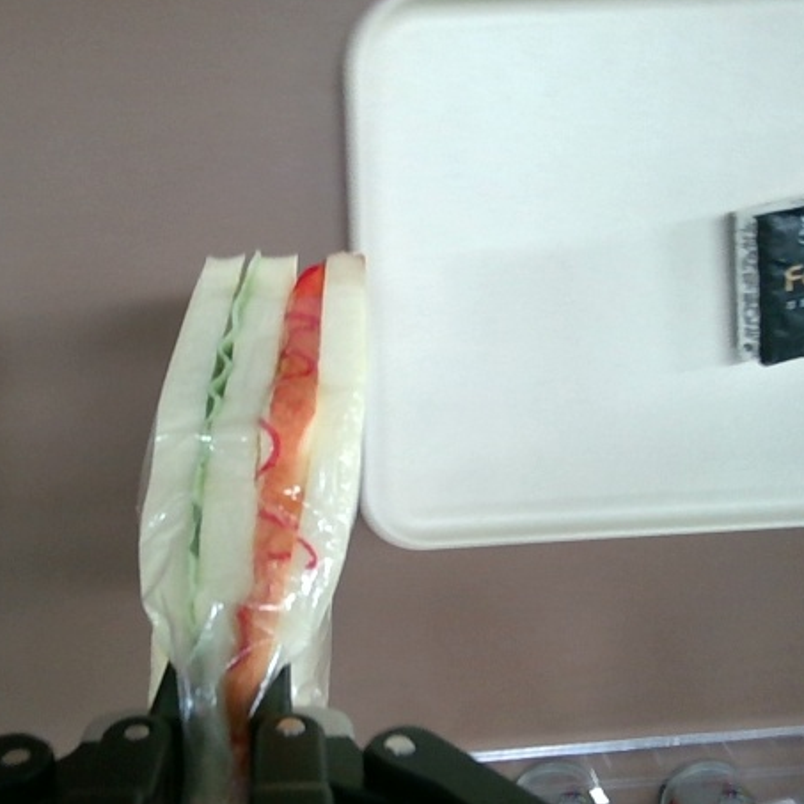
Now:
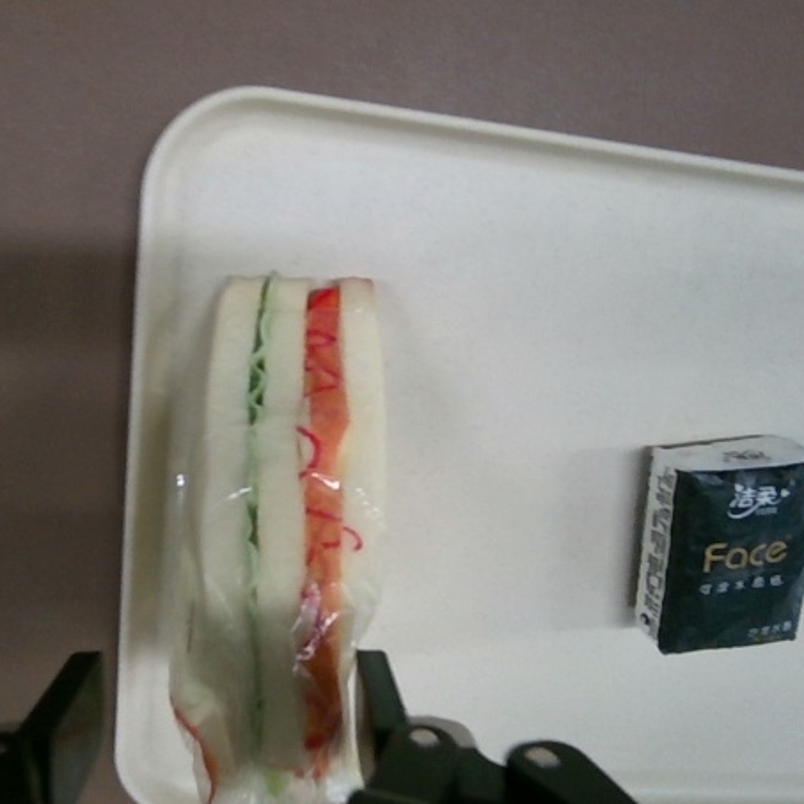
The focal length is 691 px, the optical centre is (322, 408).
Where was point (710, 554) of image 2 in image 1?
[790, 275]
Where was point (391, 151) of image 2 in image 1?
[509, 18]
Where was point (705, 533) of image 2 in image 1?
[783, 259]
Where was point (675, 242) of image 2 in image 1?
[731, 47]
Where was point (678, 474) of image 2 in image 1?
[757, 219]
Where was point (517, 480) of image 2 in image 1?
[631, 253]
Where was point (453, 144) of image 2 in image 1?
[553, 4]
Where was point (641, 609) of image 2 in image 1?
[743, 341]
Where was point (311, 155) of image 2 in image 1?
[453, 31]
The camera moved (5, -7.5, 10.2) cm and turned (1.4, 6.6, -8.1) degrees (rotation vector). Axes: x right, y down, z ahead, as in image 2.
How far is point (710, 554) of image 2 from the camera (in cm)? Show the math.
In image 1: (790, 275)
Lens distortion: small
Without the rotation = (790, 275) rotated by (-1.4, -6.6, 8.1) degrees = (692, 358)
Parallax in y = 358 - 554 = -196 px
Pixels from centre = 358 - 408 = -50 px
Depth = (focal length × move down - pixels from centre × move ahead) / parallax = (691 × (-7.5) - (-50) × 10.2) / (-196) = (-5182.5 - (-510)) / (-196) = -4672.5 / (-196) = 23.8 cm
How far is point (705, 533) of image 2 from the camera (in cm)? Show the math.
In image 1: (783, 259)
Lens distortion: small
Without the rotation = (783, 259) rotated by (-1.4, -6.6, 8.1) degrees = (688, 342)
Parallax in y = 342 - 533 = -191 px
Pixels from centre = 342 - 408 = -66 px
Depth = (focal length × move down - pixels from centre × move ahead) / parallax = (691 × (-7.5) - (-66) × 10.2) / (-191) = (-5182.5 - (-673.2)) / (-191) = -4509.3 / (-191) = 23.6 cm
